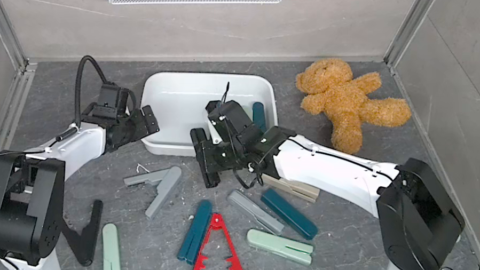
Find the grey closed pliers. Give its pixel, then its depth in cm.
(264, 216), 87.4 cm
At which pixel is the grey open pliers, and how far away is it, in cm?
(165, 180), 94.8 cm
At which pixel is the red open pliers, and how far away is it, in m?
(217, 222), 0.876 m
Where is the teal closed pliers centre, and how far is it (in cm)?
(191, 248), 84.2 cm
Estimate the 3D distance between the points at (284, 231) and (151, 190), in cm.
32.7
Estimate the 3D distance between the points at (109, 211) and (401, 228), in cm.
64.4
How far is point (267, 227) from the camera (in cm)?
87.1
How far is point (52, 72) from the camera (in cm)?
121.1
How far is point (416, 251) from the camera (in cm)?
47.1
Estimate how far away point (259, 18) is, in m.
1.15
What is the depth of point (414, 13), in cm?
111.9
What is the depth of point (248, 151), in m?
0.67
